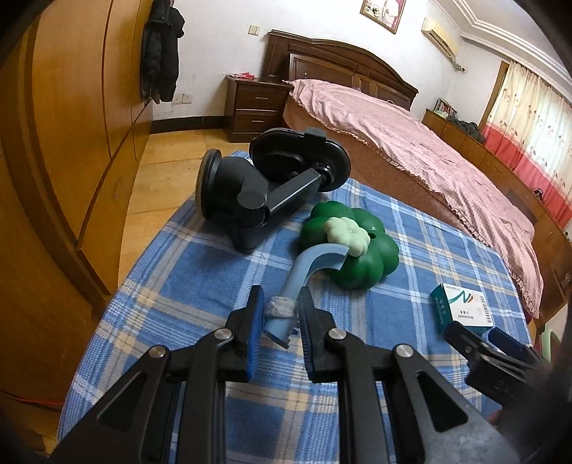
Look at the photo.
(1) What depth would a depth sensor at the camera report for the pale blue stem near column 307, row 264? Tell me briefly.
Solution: Maybe 12.6 cm.
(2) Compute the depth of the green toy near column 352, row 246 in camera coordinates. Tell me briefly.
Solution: It's about 15.3 cm away.
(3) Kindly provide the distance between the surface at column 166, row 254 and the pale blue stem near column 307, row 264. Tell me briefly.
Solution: Roughly 11.1 cm in a straight line.
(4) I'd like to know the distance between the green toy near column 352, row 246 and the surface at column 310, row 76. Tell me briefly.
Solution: Best guess: 199.2 cm.
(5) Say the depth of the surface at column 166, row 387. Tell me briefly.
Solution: 4.9 cm or so.
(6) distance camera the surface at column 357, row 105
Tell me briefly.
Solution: The camera is 135.7 cm from the surface at column 357, row 105.
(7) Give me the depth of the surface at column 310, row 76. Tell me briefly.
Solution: Its depth is about 154.5 cm.
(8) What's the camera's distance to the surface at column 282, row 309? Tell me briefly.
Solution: Estimated at 10.3 cm.
